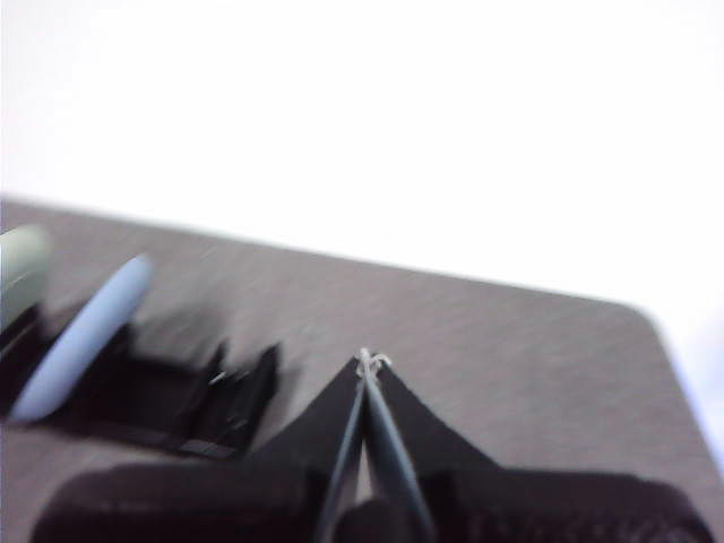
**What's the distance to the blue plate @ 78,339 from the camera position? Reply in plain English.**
The blue plate @ 78,339 appears at a camera distance of 454 mm.

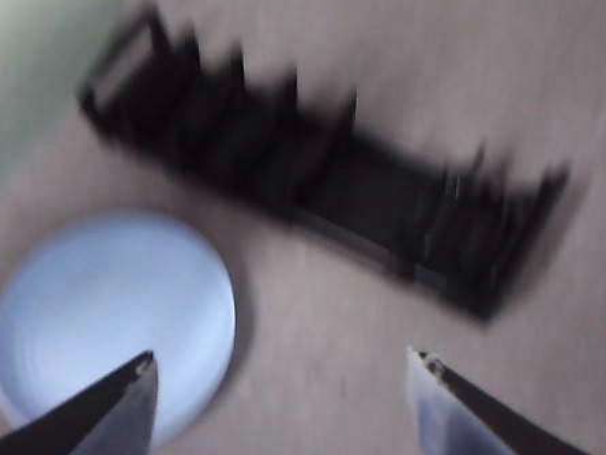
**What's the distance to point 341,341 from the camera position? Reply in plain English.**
Point 341,341 appears at a camera distance of 493 mm.

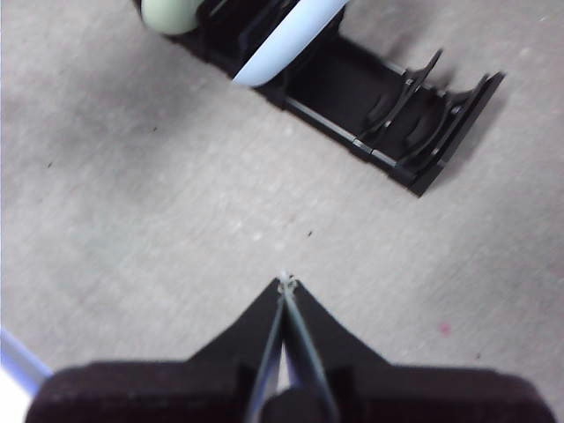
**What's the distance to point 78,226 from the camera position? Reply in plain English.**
Point 78,226 appears at a camera distance of 421 mm.

